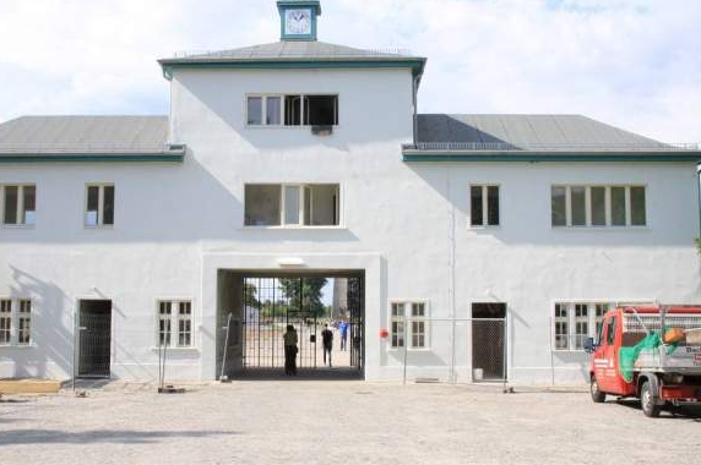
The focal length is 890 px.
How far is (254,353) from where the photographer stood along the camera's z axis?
42643 mm

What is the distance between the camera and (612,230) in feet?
83.8

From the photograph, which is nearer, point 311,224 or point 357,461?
point 357,461

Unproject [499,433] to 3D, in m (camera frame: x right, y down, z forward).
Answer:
(2.35, 3.19, 14.16)

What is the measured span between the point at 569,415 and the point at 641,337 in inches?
105

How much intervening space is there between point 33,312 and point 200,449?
1487 centimetres

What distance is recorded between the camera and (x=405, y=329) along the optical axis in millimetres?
25007

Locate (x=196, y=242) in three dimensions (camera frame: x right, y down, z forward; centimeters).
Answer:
(-439, 30, 2533)

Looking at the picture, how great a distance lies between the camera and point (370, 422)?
15.5m

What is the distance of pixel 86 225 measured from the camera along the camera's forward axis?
83.7 feet

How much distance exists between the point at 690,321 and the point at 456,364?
25.5ft

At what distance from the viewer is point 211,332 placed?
2506 cm

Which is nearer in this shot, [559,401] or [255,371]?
[559,401]

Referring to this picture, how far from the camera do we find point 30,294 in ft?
82.9

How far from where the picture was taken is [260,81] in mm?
25825

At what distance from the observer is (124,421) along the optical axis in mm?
15477

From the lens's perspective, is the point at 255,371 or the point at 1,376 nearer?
the point at 1,376

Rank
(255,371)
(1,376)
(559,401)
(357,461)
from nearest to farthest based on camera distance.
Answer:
(357,461), (559,401), (1,376), (255,371)

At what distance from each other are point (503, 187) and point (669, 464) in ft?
48.9

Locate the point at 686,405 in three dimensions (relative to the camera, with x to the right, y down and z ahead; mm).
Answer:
(7238, 3732, 19397)

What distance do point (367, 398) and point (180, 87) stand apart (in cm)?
1107

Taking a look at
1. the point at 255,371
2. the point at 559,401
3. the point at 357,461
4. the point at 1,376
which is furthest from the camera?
the point at 255,371

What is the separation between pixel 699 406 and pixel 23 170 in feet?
62.1
